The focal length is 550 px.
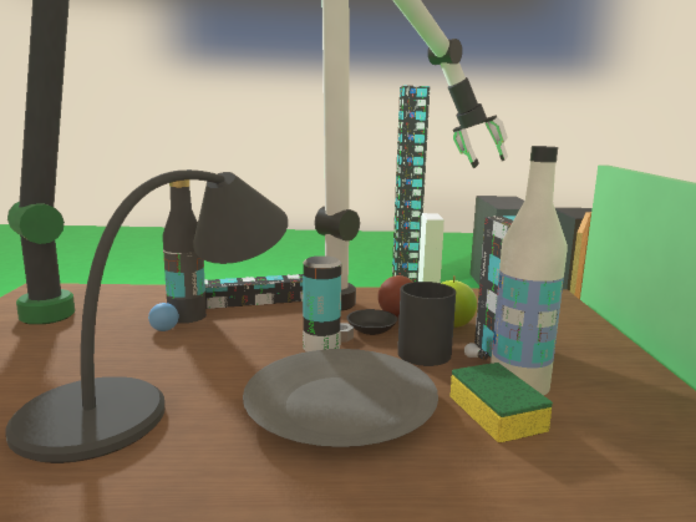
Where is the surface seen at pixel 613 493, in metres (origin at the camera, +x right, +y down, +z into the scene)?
(0.244, 0.214, 0.495)

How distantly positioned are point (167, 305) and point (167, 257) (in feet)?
0.250

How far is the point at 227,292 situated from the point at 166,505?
49.0 centimetres

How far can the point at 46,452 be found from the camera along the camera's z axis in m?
0.529

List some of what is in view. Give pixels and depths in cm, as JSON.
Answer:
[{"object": "box", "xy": [253, 290], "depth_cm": 95.5}, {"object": "can", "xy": [321, 303], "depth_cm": 74.2}, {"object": "bowl", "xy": [371, 320], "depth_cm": 88.5}, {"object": "bottle", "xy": [183, 258], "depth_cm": 85.1}]

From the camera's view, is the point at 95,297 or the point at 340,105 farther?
the point at 340,105

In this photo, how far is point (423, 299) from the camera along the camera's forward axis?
71.9 cm

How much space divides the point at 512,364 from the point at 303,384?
258mm

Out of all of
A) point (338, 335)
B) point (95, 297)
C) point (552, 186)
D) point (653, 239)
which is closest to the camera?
point (95, 297)

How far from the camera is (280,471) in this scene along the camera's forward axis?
525 mm

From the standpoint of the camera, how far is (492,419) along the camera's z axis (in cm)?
57.5

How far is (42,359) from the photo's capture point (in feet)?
2.461

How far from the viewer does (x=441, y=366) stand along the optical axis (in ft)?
2.431

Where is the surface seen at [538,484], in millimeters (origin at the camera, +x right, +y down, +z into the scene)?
(179, 210, 508)

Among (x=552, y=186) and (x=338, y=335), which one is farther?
(x=338, y=335)

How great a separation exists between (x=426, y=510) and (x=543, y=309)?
276 mm

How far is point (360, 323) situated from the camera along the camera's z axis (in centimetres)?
87.6

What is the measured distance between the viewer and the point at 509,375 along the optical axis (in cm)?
63.9
